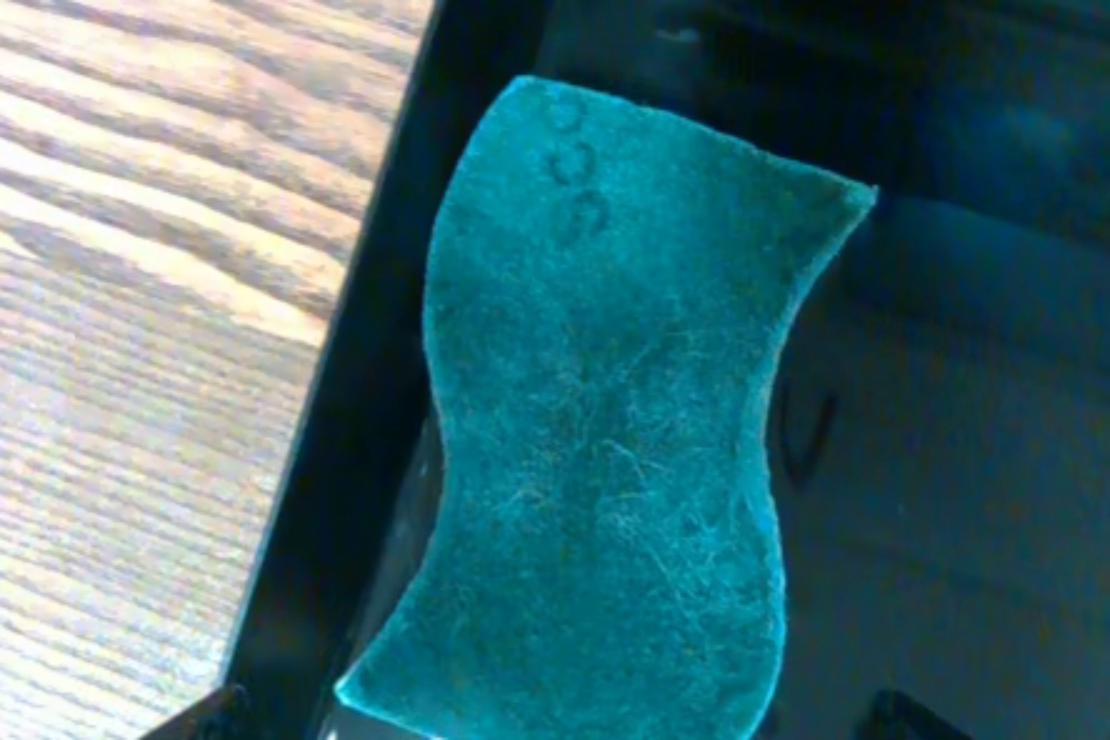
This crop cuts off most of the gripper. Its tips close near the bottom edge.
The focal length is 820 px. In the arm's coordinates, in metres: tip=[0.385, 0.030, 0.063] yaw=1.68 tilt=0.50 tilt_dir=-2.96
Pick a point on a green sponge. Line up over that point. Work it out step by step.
Green sponge: at (573, 653)
Spot straight below the gripper: (564, 658)
Error right in the picture: about 0.002 m
Error up in the picture: about 0.001 m
Picture right, in the arm's axes = (cos(yaw), sin(yaw)) = (cos(1.68), sin(1.68)) = (-0.109, 0.994)
Picture up, in the arm's axes = (-sin(yaw), cos(yaw)) = (-0.994, -0.109)
Move = error right * picture right + error up * picture up = 0.002 * (-0.109, 0.994) + 0.001 * (-0.994, -0.109) = (-0.001, 0.002) m
Goal = tip + move = (0.385, 0.030) + (-0.001, 0.002) = (0.384, 0.032) m
Distance to move = sqrt((-0.001)^2 + 0.002^2) = 0.002 m
Already lined up (within 0.02 m)? 0.002 < 0.02, so yes
